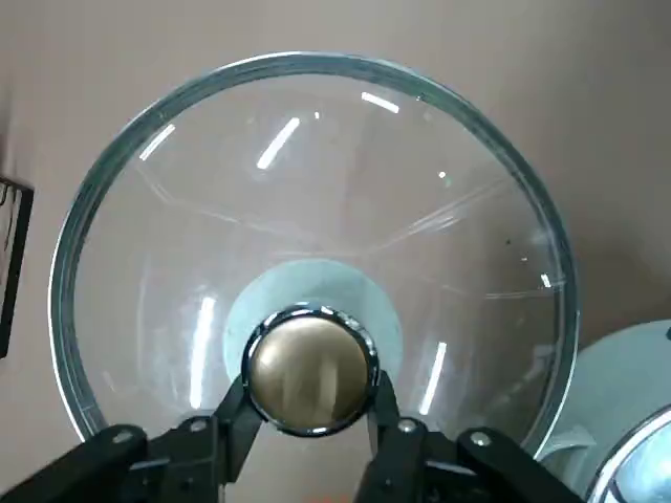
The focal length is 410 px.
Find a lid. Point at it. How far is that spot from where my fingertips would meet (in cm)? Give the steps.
Where the fingertips would meet: at (315, 389), depth ≈ 15.6 cm
Lid: at (203, 233), depth ≈ 20.4 cm
Ahead = object depth − fingertip depth = 20.4 − 15.6 = 4.8 cm
Right of the fingertips ≈ -5.9 cm
Down from the fingertips ≈ -6.3 cm
Total distance = √(ahead² + right² + down²) = √(4.8² + (-5.9)² + (-6.3)²) = 9.9 cm
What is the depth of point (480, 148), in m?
0.178
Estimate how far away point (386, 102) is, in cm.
18.0
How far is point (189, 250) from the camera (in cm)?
20.2
